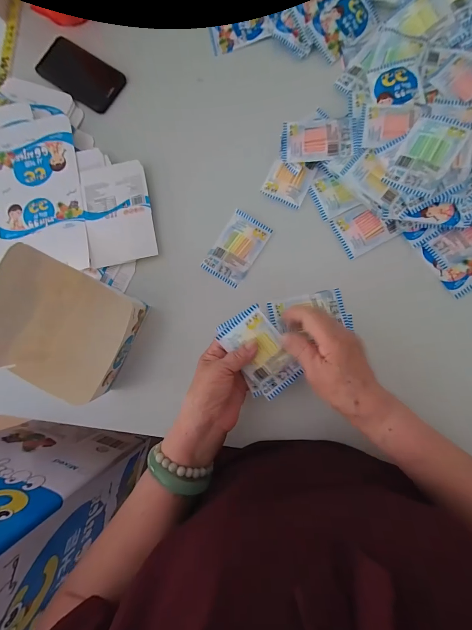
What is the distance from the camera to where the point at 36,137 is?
44.7 centimetres

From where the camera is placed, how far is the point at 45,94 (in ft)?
1.564

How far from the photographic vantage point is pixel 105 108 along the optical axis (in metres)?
0.468

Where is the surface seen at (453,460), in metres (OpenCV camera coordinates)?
(0.209, 0.140, 0.272)

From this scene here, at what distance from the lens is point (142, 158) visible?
440mm

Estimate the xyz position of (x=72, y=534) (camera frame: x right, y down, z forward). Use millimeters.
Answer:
(-244, 326, 418)

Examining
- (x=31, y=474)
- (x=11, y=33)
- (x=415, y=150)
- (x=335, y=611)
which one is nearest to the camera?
(x=335, y=611)

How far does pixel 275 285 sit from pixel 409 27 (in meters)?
0.416

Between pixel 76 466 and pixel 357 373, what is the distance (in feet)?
1.508

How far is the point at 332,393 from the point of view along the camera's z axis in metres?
0.278

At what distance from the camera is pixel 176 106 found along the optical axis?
17.52 inches

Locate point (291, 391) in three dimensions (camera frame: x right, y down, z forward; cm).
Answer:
(7.7, 10.7, 39.3)

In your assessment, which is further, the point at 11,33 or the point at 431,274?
the point at 11,33

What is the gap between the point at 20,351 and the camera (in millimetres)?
372

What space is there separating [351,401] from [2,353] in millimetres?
375

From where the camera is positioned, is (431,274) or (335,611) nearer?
(335,611)

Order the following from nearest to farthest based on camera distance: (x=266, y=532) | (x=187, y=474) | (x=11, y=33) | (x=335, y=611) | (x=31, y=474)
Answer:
1. (x=335, y=611)
2. (x=266, y=532)
3. (x=187, y=474)
4. (x=31, y=474)
5. (x=11, y=33)

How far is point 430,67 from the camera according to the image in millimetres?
396

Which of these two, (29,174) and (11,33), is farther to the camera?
(11,33)

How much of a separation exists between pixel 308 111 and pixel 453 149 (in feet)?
0.676

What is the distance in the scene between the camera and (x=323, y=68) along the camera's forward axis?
432mm

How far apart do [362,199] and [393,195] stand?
0.039 m

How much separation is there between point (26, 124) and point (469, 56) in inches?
26.38
